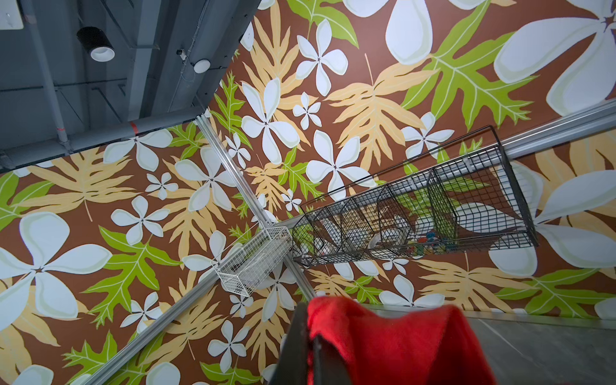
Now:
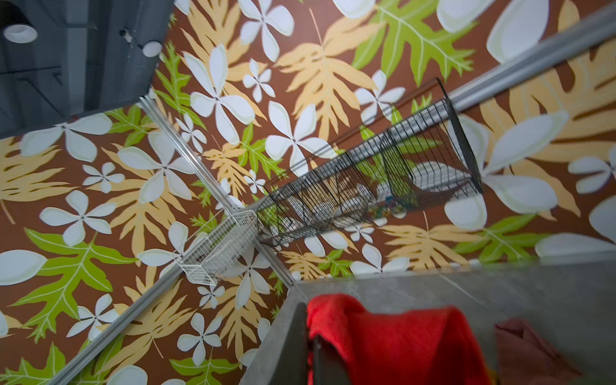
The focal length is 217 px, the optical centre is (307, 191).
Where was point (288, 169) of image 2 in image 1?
[326, 192]
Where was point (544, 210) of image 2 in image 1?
[607, 267]
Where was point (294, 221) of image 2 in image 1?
[327, 243]
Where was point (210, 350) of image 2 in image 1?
[236, 359]
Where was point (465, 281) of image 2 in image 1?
[507, 331]
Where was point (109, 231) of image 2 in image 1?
[161, 234]
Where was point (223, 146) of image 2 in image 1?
[265, 165]
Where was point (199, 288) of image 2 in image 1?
[231, 296]
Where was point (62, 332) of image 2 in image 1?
[117, 322]
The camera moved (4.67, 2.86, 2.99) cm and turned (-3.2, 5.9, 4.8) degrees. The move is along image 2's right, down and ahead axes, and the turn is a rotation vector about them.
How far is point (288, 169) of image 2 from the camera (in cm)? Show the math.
Match in image 1: (326, 192)
Lens distortion: small
With the camera's turn undone = (326, 192) rotated by (3.2, -5.9, -4.8) degrees = (303, 179)
Shift in x = 303 - 288 = 15 px
Pixels from centre = 303 - 307 = -4 px
Depth = (focal length * move right - pixels from centre * move ahead) / shift = (217 * 4.67 - (-4) * 2.99) / 15 = (1013.39 - (-11.96)) / 15 = 1025.35 / 15 = 68.4 cm
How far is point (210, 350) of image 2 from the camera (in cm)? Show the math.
Match in image 1: (236, 359)
Lens distortion: small, but non-square pixels can throw off triangulation
Depth ≈ 75.5 cm
